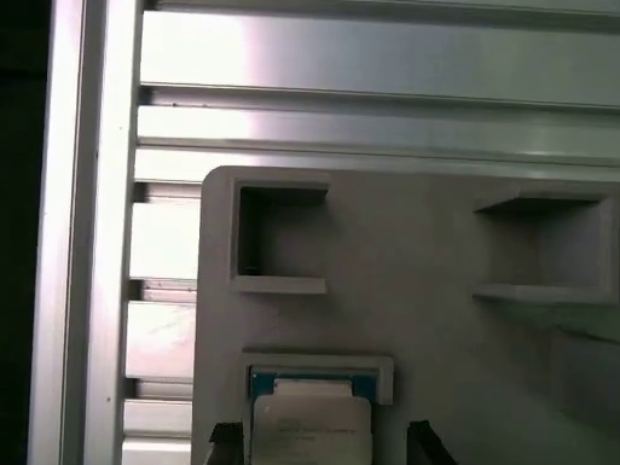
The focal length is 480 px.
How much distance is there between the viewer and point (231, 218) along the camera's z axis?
14.8 cm

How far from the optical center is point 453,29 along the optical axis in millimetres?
204

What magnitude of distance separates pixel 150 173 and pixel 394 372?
0.415 feet

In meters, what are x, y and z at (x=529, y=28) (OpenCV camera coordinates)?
(0.093, -0.086, 0.206)

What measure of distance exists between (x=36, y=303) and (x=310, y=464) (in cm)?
12.4

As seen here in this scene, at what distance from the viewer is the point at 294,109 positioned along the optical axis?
0.657 ft

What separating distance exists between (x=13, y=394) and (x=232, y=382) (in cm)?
103.5

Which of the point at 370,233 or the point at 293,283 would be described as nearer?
the point at 293,283

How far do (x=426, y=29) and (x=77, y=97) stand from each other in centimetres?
14.6

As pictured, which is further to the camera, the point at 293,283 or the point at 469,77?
the point at 469,77

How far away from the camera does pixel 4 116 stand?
3.322 feet

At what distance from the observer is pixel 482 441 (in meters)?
0.186

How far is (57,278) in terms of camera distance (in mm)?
188

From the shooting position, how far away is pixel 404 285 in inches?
7.45

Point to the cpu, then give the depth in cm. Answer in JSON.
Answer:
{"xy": [308, 439], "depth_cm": 16.7}

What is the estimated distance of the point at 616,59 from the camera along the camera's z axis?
20.6 cm

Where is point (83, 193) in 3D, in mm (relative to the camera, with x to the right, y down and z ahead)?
(-92, -16, 193)
